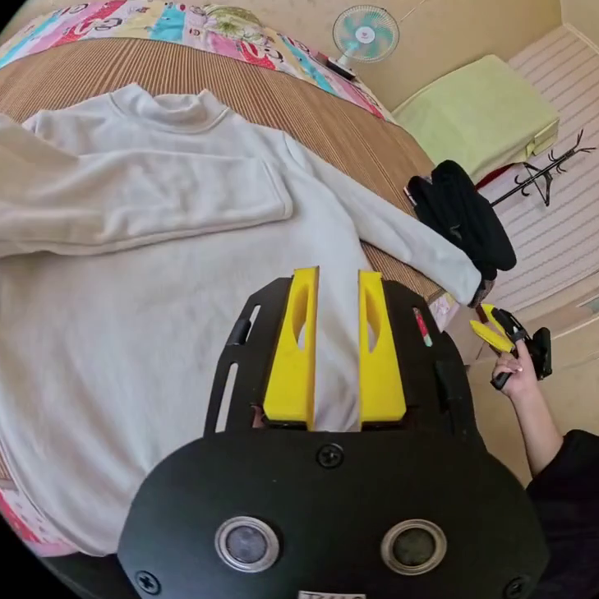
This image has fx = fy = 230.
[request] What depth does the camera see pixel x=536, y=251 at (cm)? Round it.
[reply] Roughly 145 centimeters
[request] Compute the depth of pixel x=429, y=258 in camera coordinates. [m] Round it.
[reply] Roughly 0.42 meters
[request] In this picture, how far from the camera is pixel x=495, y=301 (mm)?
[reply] Roughly 1970 millimeters
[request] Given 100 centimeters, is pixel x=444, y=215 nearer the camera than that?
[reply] Yes
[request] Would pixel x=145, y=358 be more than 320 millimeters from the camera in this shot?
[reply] No
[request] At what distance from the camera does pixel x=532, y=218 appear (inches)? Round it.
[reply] Roughly 55 inches
